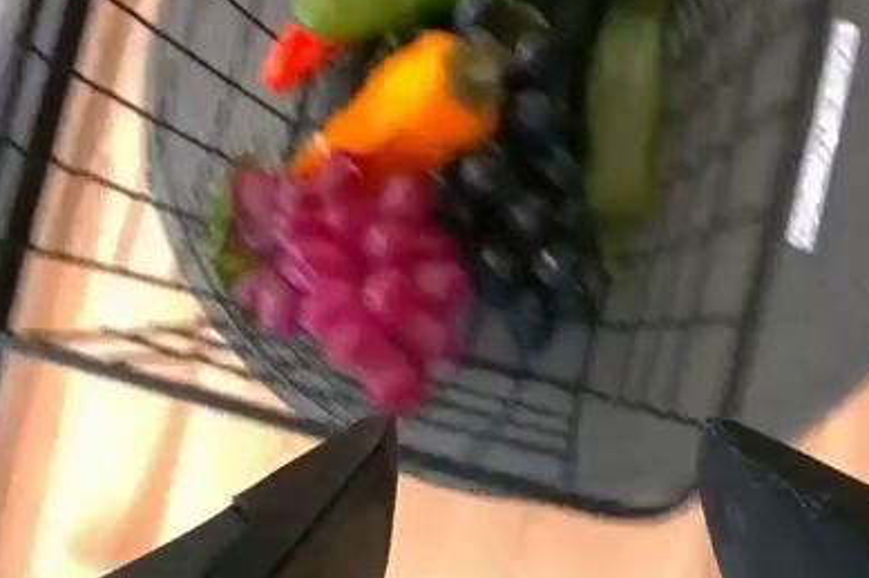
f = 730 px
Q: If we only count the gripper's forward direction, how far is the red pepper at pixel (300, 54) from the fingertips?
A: 223 mm in the pointing direction.
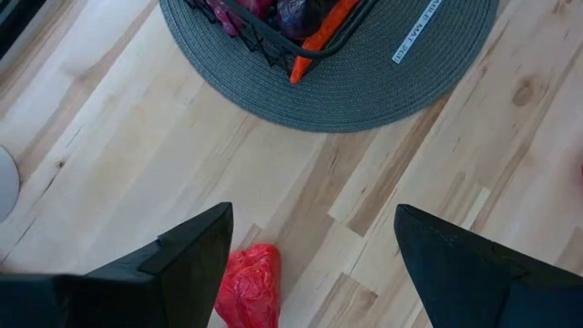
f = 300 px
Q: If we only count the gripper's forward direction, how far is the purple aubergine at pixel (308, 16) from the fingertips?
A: 157 mm in the pointing direction.
